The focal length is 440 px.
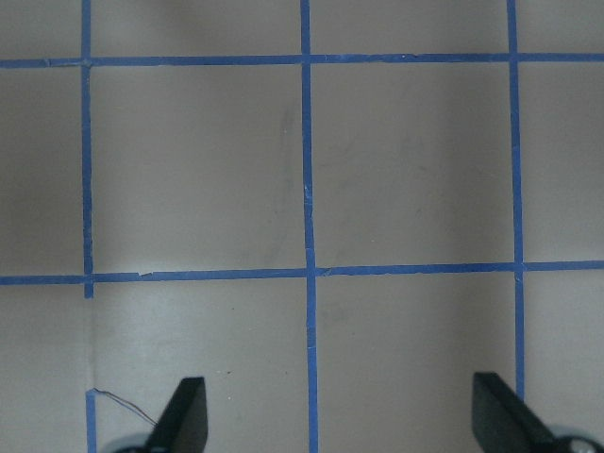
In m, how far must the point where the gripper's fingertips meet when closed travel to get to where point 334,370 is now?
0.35

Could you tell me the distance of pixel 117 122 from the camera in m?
0.48

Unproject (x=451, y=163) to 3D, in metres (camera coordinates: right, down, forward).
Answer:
(0.167, -0.071, 0.497)

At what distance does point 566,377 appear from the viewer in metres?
0.50

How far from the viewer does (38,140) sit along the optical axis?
1.579 feet

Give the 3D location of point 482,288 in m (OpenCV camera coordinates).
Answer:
(0.203, 0.070, 0.499)

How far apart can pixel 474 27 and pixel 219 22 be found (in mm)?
287

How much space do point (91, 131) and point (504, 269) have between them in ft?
1.60

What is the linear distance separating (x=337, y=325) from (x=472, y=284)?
160 millimetres

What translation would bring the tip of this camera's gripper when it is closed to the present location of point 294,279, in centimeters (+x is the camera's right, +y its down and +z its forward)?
(-2.2, 0.2, 33.2)

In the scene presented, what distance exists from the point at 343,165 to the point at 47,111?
13.04 inches

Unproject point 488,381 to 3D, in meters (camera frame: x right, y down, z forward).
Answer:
(0.057, 0.048, 0.135)

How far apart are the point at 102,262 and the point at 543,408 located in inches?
20.70

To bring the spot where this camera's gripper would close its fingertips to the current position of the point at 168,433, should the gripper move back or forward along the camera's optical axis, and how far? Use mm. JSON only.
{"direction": "back", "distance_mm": 49}

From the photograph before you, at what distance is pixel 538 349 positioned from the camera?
50.2 cm

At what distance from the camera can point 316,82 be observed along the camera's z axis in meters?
0.49

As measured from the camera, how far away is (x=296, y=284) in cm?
49.2

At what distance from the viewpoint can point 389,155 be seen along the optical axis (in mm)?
495

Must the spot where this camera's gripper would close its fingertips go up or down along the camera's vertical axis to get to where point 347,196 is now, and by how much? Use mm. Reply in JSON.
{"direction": "up", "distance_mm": 91}

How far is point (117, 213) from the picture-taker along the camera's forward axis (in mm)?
485

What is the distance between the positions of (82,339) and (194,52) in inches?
13.43

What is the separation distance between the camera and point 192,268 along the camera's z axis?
1.601ft
